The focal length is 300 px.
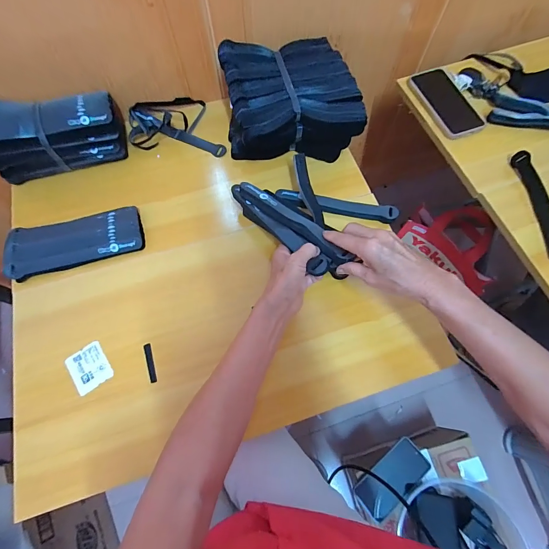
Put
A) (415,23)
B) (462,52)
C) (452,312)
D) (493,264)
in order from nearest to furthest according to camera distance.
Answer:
1. (452,312)
2. (415,23)
3. (462,52)
4. (493,264)

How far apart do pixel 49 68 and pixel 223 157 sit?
0.297 m

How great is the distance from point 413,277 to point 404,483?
0.559 meters

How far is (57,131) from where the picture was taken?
1.556 ft

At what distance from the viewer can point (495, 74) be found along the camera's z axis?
617 millimetres

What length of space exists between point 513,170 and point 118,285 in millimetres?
695

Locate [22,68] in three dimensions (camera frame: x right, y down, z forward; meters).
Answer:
(-0.391, -0.320, 0.469)

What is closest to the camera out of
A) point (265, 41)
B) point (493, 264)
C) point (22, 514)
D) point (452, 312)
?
point (452, 312)

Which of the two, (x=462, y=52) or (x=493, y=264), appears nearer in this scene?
(x=462, y=52)

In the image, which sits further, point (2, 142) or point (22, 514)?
point (2, 142)

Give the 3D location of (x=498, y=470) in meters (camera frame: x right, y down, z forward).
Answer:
(0.606, 0.531, 0.818)

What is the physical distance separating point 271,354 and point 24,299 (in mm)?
383

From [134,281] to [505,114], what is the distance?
71.6cm

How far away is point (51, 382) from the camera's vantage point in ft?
1.354

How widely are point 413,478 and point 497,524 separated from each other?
0.169 m

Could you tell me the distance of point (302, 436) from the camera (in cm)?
84.5

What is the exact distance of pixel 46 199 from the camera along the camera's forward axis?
52.6cm

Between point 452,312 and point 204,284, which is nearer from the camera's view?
point 452,312

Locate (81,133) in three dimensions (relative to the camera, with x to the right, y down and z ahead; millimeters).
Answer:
(-313, -229, 491)

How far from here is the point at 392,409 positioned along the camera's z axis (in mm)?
844

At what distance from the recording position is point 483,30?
2.140 feet

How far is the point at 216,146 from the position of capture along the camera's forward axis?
1.843 ft

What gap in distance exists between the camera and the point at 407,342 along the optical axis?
1.440ft
